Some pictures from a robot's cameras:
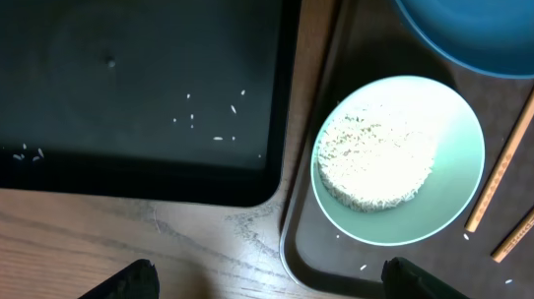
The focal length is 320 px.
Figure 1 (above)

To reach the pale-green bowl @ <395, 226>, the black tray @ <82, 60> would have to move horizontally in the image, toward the right.
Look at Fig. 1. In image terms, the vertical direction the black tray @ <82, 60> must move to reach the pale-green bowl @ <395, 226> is down.
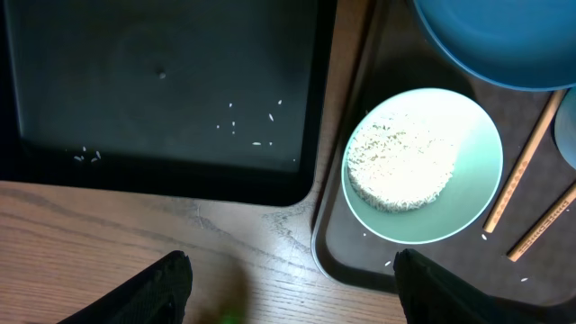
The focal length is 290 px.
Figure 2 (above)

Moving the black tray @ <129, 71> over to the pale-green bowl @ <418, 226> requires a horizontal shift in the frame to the right.
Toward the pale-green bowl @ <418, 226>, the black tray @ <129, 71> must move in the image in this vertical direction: down.
